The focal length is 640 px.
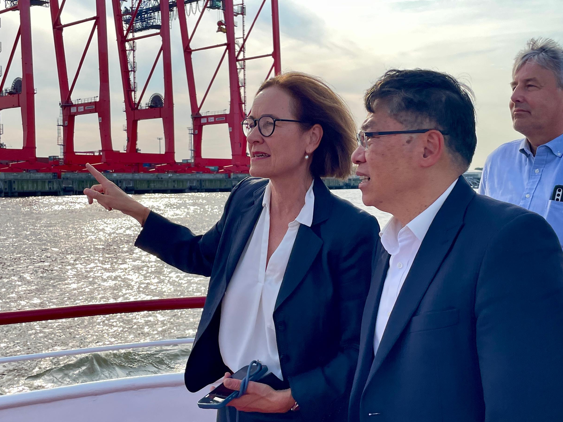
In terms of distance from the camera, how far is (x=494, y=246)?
1.86ft

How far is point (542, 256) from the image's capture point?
563 mm

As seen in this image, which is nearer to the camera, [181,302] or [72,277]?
[181,302]

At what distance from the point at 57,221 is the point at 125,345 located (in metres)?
23.3

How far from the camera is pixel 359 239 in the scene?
0.86 metres

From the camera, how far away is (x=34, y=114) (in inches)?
742

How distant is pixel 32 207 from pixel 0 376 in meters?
23.2

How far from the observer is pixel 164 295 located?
1030 cm

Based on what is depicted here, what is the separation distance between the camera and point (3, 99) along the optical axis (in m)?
19.8

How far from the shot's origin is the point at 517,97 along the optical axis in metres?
1.09

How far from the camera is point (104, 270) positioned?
42.8 ft

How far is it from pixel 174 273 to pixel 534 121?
40.7 ft

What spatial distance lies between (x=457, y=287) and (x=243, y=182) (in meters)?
0.56

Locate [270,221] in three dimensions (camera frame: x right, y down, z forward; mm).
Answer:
(-15, 15, 940)

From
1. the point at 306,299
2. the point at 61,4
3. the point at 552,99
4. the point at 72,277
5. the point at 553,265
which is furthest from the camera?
the point at 61,4

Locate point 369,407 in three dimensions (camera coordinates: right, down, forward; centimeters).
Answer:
(9, 20, 63)

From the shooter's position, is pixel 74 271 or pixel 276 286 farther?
pixel 74 271

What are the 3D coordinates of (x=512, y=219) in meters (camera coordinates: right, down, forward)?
(0.21, 0.01, 0.57)

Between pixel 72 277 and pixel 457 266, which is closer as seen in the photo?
pixel 457 266

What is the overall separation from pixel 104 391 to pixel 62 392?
8 centimetres

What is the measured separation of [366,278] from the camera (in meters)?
0.86

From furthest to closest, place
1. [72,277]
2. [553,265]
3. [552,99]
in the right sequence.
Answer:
[72,277] → [552,99] → [553,265]

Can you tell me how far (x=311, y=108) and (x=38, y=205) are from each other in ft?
103
